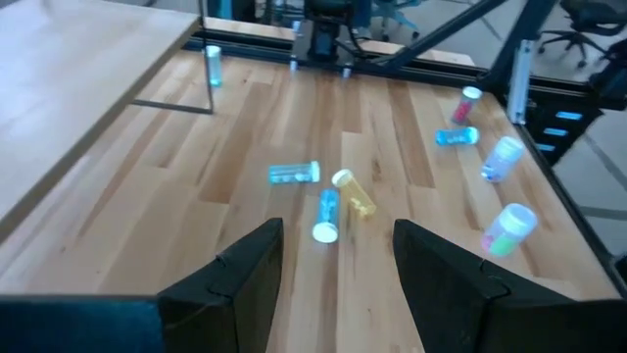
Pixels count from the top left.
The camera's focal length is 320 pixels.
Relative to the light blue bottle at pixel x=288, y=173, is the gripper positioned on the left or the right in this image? right
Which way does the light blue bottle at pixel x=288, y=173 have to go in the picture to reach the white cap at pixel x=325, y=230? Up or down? down
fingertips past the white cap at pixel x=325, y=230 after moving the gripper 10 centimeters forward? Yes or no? No.
